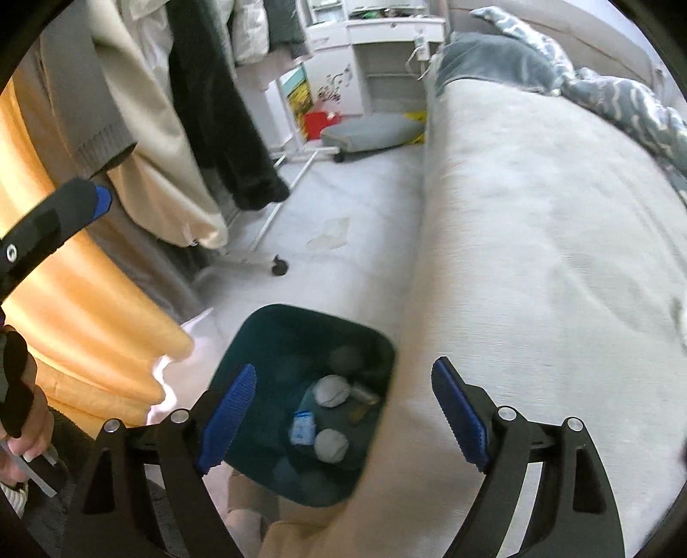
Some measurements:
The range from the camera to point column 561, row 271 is 13.4 cm.
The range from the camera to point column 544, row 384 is 10.1 cm.
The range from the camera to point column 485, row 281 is 15.5 cm.
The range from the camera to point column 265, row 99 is 89.8 cm.
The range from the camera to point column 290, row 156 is 115.7 cm.
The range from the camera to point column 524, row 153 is 22.4 cm.
